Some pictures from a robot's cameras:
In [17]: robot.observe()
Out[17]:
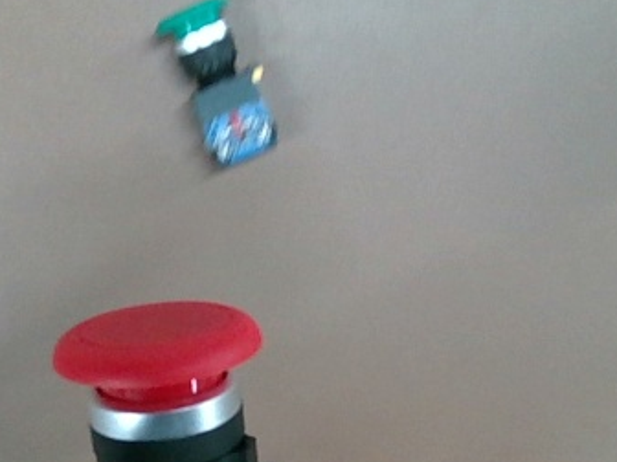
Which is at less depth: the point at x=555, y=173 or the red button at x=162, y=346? red button at x=162, y=346
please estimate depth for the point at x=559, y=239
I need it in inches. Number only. 16.7
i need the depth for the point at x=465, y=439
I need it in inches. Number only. 17.5
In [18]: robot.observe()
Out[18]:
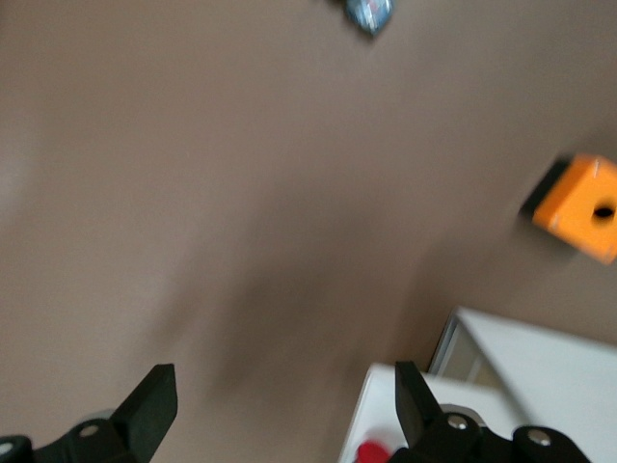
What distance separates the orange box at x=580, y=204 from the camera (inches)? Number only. 14.2
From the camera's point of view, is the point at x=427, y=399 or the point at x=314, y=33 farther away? point at x=314, y=33
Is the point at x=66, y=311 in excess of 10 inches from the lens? yes
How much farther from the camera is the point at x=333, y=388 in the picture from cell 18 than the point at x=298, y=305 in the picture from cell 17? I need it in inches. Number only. 4.2
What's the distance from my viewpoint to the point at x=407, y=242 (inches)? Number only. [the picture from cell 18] 17.7
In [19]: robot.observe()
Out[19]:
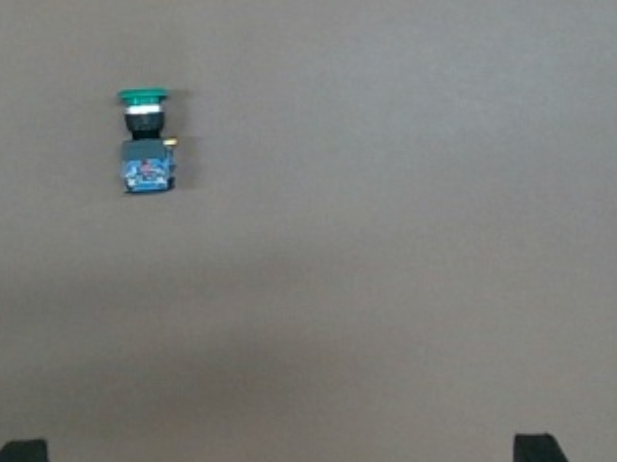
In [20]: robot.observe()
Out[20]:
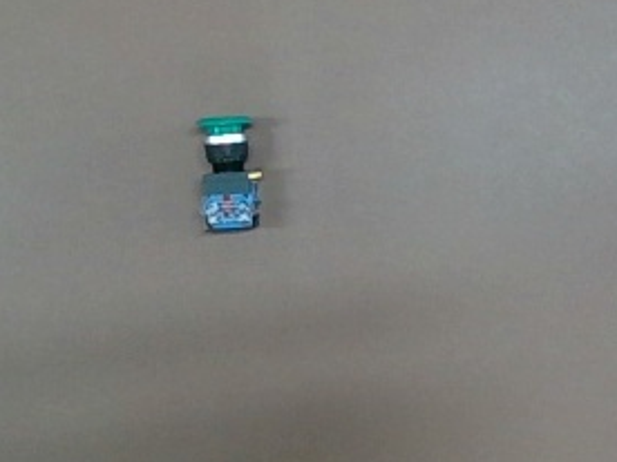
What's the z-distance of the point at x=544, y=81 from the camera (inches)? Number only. 23.4
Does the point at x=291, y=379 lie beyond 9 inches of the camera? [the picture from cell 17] yes
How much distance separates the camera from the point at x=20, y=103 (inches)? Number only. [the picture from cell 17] 14.7
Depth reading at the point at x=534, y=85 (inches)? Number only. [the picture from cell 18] 15.3
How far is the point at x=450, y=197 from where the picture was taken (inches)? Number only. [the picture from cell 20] 23.9
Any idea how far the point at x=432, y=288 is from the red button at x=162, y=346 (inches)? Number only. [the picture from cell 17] 12.2
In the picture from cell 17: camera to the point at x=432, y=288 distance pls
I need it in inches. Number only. 16.6
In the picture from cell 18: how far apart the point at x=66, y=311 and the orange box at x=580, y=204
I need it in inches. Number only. 24.9
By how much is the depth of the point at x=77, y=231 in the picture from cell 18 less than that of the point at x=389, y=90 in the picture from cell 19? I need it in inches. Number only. 5.5
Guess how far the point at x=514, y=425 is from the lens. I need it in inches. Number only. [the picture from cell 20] 24.0
